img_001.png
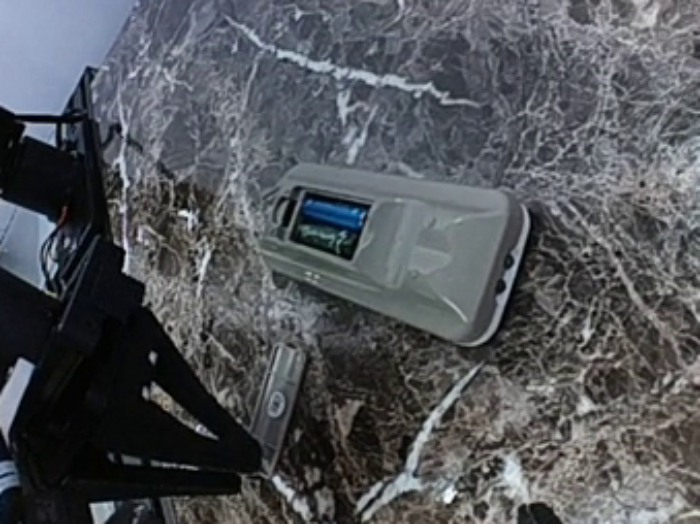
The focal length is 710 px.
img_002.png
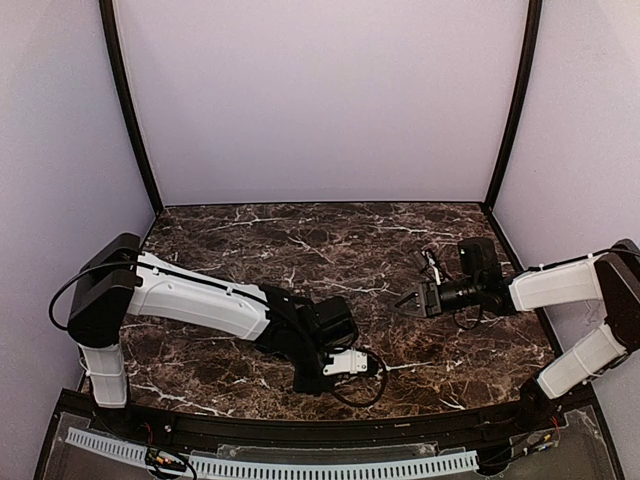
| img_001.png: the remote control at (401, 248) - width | 0.048 metres |
